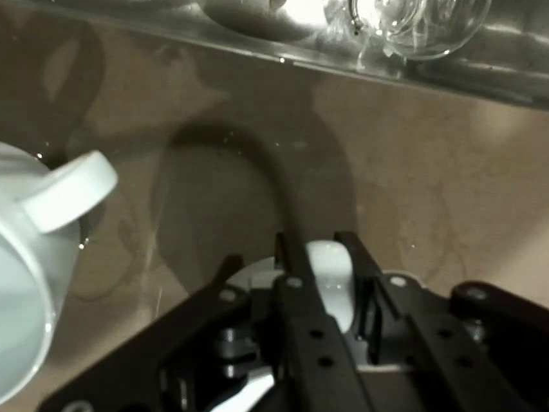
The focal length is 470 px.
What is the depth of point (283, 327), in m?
0.103
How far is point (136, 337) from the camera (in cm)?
10.4
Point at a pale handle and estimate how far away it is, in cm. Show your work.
Location: (76, 185)
Edge pixels: (31, 220), (108, 161)
Span in the image = √((108 - 31)² + (220 - 161)²) = 97 px
Real span ≈ 3.0 cm
Distance from the camera = focal length · real span / span in the image = 470 · 3.0 / 97 = 14.5 cm
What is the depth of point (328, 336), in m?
0.097
